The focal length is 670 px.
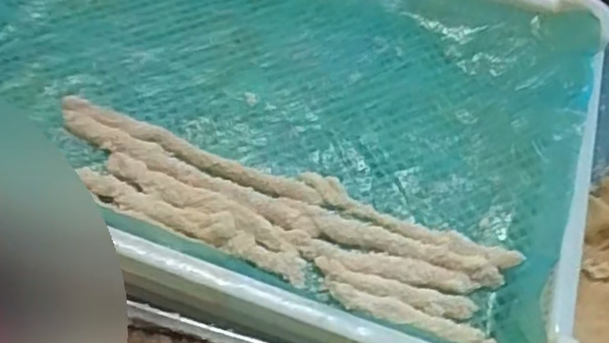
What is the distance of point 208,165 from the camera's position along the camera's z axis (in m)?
0.546

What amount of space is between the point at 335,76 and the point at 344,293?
8.51 inches

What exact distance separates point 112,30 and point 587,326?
0.493 meters

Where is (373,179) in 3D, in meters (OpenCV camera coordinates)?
(0.058, 0.007, 0.569)

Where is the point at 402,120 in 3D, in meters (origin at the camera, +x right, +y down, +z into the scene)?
(0.087, -0.046, 0.606)

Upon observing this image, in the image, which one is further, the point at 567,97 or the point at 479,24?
the point at 479,24

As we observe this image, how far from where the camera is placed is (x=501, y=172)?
0.581 metres

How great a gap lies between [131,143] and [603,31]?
1.410 ft

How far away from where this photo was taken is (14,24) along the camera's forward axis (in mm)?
606

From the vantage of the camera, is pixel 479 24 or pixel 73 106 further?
pixel 479 24

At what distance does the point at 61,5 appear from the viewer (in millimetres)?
639

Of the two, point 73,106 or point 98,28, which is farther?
point 98,28

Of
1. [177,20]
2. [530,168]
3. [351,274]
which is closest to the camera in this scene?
[351,274]

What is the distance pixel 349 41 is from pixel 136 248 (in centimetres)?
30.2

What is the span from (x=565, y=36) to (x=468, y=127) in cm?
13.2

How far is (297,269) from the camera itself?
20.07 inches

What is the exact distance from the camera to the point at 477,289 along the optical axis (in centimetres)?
52.4

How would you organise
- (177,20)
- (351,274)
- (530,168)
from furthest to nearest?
(177,20) > (530,168) > (351,274)

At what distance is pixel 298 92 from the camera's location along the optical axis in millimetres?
603

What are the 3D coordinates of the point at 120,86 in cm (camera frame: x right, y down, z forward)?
(-16.4, -7.5, 59.1)

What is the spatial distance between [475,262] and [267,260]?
6.38 inches

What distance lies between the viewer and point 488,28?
0.659 meters

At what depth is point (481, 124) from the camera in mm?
608
